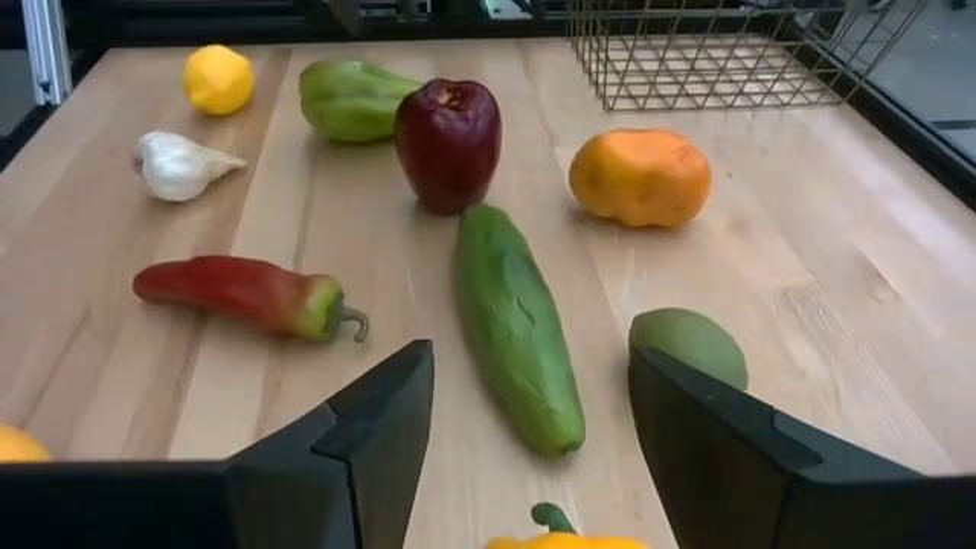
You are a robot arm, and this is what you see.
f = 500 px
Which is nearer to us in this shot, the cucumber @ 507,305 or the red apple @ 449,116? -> the cucumber
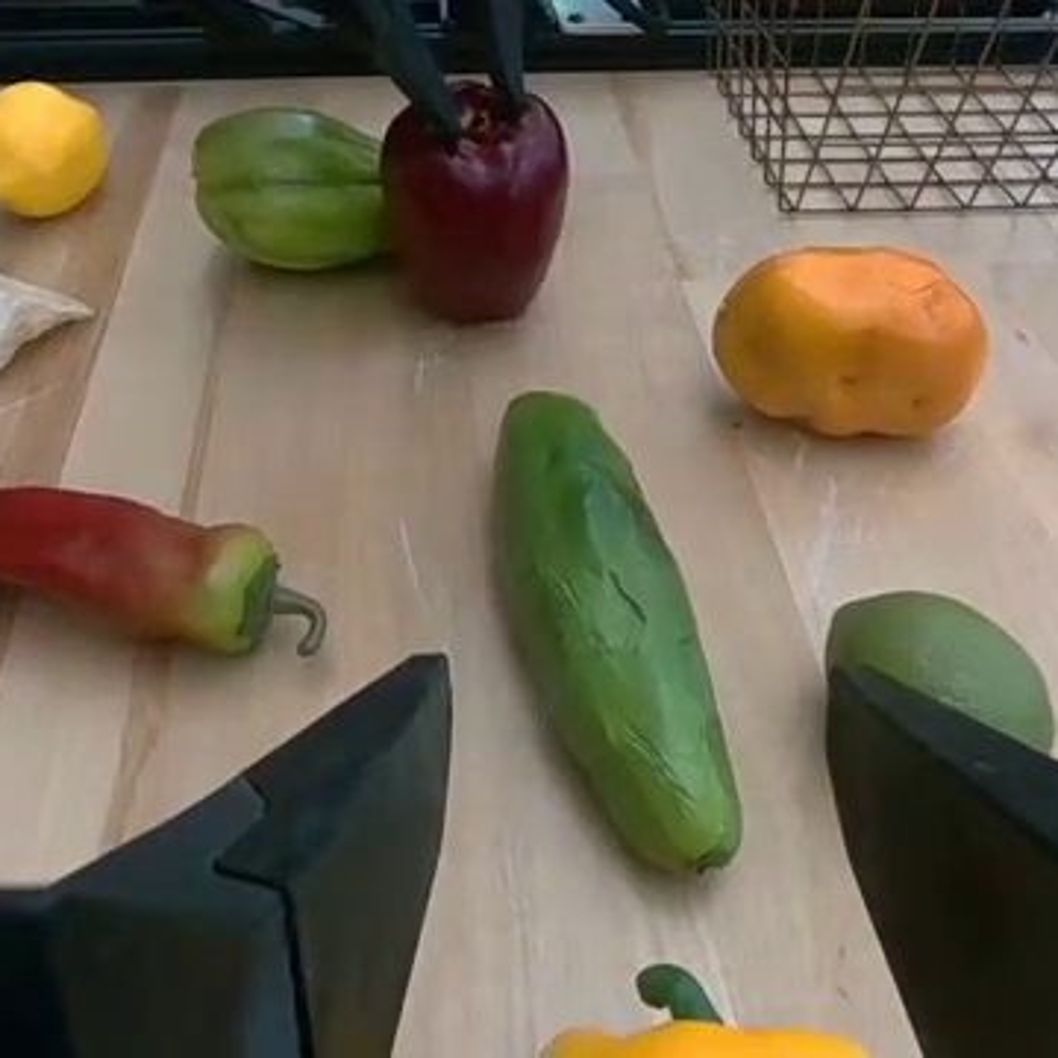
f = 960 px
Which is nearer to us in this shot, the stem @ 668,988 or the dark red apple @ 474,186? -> the stem
